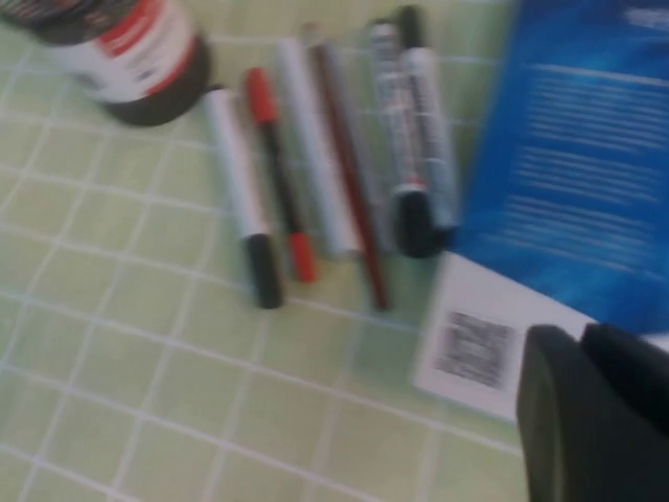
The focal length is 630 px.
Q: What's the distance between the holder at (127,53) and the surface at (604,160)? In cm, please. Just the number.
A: 24.6
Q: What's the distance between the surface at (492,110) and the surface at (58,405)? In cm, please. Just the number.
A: 27.3
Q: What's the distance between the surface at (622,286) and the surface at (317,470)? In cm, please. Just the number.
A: 15.7
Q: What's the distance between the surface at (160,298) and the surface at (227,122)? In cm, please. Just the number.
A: 10.9
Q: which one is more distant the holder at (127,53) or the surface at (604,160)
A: holder at (127,53)
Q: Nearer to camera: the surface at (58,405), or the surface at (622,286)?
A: surface at (622,286)
